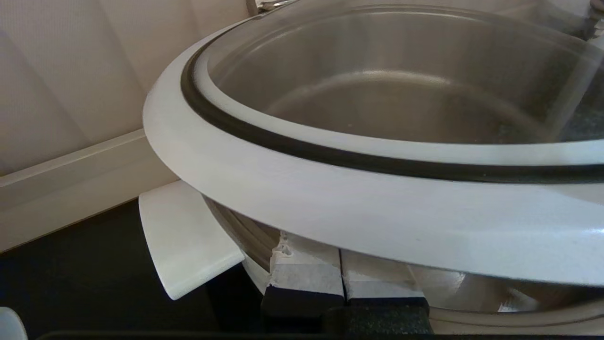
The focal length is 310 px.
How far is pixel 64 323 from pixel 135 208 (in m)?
0.107

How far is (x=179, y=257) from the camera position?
164 millimetres

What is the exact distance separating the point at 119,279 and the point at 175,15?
9.80 inches

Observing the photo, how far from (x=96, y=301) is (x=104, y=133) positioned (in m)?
0.178

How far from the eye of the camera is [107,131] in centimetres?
32.9

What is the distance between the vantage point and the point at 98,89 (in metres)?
0.302

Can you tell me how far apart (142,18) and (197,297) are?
0.258 m

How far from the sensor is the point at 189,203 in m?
0.182

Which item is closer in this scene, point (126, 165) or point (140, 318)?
point (140, 318)

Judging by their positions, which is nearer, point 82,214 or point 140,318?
point 140,318

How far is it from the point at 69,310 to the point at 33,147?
0.568 ft

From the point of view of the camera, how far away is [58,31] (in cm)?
26.3

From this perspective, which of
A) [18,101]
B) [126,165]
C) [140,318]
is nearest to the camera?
[140,318]

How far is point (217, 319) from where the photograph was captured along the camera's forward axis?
0.224m

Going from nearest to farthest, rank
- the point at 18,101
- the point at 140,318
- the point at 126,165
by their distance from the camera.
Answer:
the point at 140,318 → the point at 18,101 → the point at 126,165

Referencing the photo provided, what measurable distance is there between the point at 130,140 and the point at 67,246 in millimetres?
120

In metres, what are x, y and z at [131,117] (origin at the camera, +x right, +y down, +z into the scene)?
(-0.186, -0.062, 0.331)

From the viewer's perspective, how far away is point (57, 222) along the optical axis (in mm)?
299

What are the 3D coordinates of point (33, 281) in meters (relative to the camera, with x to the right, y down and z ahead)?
(-0.223, 0.089, 0.253)

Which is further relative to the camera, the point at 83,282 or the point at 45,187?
the point at 45,187

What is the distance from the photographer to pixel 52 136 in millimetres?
306

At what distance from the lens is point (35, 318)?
0.233 m

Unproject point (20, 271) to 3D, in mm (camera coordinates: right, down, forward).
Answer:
(-241, 83, 260)
